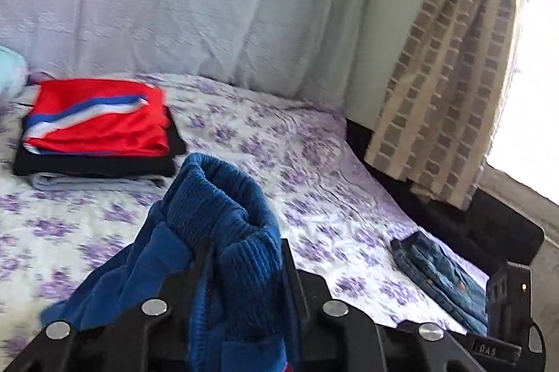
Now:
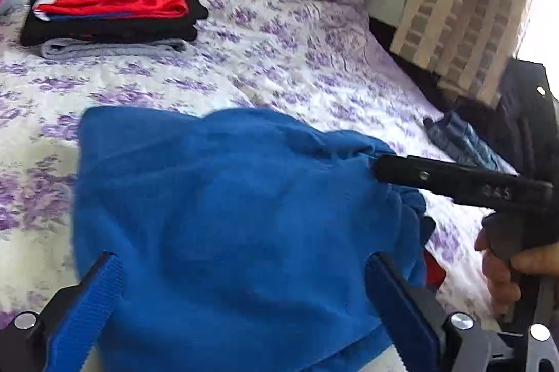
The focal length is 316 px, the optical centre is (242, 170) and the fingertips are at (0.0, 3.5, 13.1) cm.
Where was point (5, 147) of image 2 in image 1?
[12, 304]
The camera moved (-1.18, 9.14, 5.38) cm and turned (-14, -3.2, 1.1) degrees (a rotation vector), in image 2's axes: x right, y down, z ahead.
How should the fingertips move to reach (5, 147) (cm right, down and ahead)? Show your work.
Same point in image 1: (12, 304)
Lens distortion: too large to triangulate
Depth ≈ 20.1 cm
Right of the camera ≈ -19.0 cm
Down from the camera ≈ -1.8 cm
From the fingertips = (right, down, depth) - fingertips = (-19.0, -1.8, 20.1) - (0.0, 3.5, 13.1) = (-19.0, -5.3, 7.0) cm
If I closed now, would that point be between the fingertips? no
